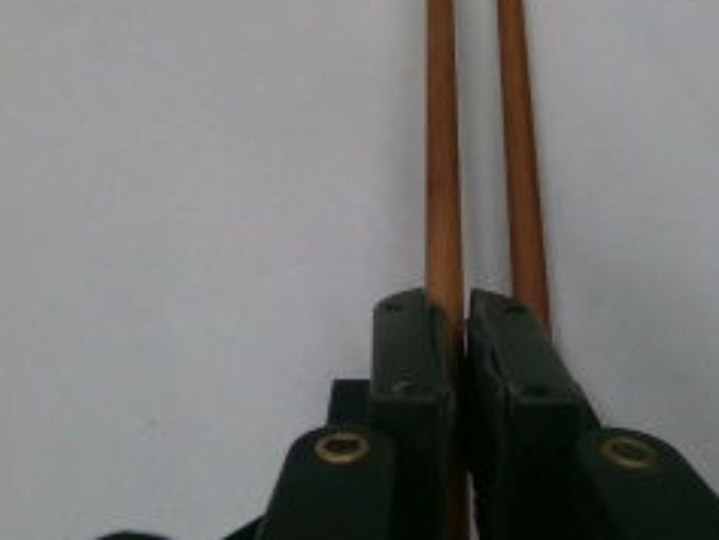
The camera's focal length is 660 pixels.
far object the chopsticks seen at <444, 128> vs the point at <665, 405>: chopsticks seen at <444, 128>
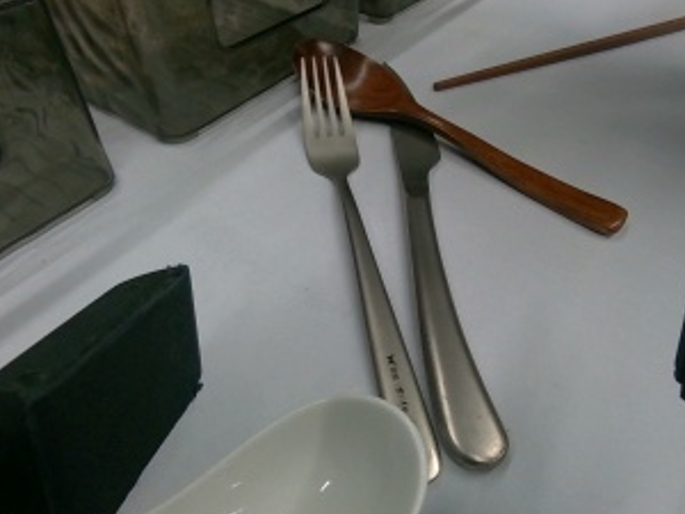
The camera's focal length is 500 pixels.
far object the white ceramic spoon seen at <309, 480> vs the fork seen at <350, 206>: fork
